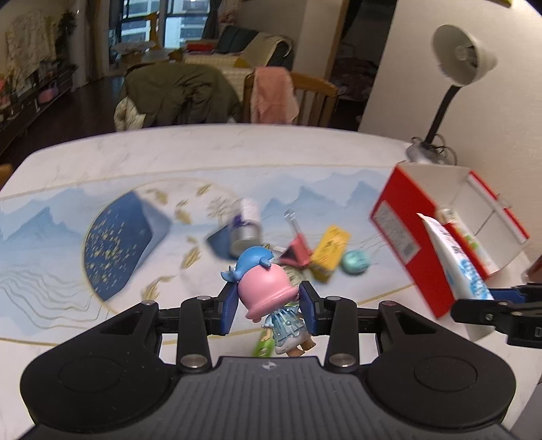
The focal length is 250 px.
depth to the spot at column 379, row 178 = 20.1 inches.
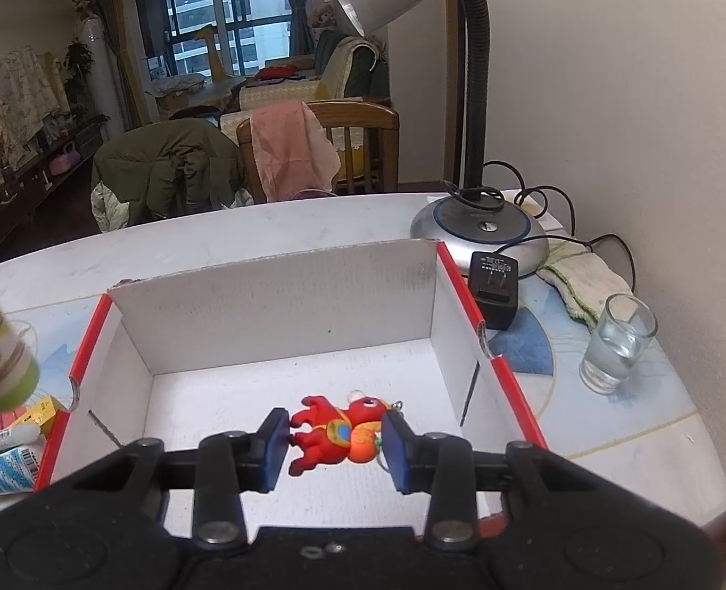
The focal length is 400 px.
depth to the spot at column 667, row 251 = 15.3 inches.
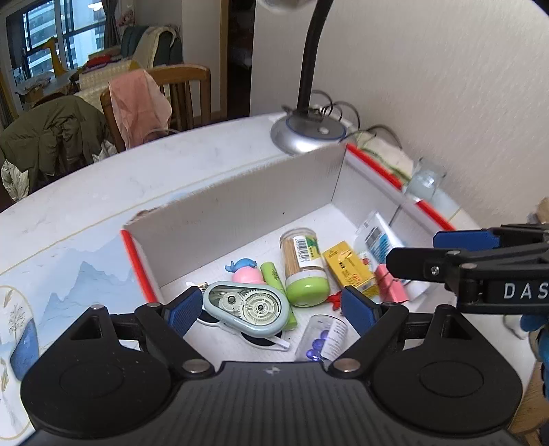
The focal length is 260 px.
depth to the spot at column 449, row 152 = 17.9 inches.
